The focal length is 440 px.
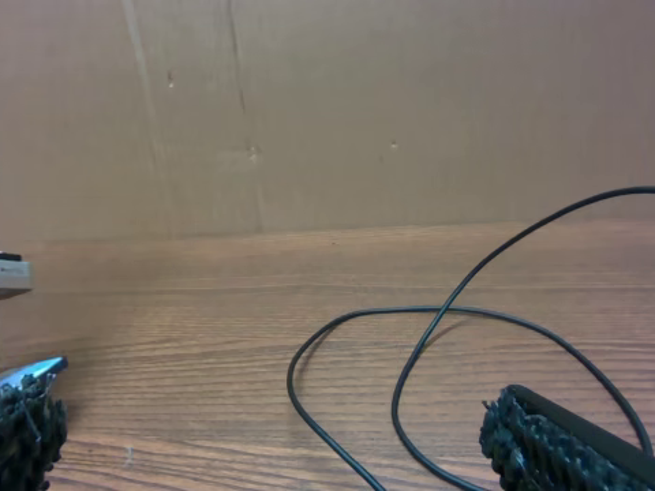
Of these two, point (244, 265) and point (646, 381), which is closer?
point (646, 381)

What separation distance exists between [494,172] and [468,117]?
0.080 metres

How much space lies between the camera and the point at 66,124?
617mm

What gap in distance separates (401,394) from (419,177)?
33.7cm

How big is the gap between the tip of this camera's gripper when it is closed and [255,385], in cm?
28.7

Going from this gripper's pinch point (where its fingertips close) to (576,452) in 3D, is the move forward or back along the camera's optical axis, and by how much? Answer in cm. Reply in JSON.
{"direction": "back", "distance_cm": 2.0}

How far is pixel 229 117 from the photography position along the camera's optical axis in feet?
1.950

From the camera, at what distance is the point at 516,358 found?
37.4 cm

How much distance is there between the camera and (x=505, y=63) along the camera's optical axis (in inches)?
21.35

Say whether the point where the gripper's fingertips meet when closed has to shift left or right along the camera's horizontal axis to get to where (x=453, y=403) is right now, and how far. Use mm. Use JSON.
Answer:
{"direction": "right", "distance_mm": 101}

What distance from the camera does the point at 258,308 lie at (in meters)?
0.469

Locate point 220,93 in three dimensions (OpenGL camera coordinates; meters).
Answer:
(-0.144, 0.204, -0.582)

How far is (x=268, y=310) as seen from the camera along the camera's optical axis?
18.41 inches

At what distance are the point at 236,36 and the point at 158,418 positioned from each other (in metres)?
0.457

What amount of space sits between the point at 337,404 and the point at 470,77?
1.378 ft

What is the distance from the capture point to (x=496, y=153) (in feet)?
1.918

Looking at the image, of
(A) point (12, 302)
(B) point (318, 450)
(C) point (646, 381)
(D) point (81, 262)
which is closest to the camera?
(B) point (318, 450)

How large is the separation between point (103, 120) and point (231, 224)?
0.239 meters

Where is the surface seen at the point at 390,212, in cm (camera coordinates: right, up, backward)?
(8.6, 4.6, -62.9)

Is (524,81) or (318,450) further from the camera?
(524,81)

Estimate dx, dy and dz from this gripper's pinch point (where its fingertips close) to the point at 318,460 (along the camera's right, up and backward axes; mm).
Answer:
(3, -109, -202)

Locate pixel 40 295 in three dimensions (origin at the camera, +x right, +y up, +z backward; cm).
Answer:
(-37.5, -6.5, -54.1)

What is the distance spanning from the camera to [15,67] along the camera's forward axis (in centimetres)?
58.8

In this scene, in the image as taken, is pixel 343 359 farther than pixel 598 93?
No

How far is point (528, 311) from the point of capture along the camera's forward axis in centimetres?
42.8

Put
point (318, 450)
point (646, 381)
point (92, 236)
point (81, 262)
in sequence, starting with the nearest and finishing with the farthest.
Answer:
point (318, 450)
point (646, 381)
point (81, 262)
point (92, 236)

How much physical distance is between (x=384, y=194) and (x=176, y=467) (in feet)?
1.415
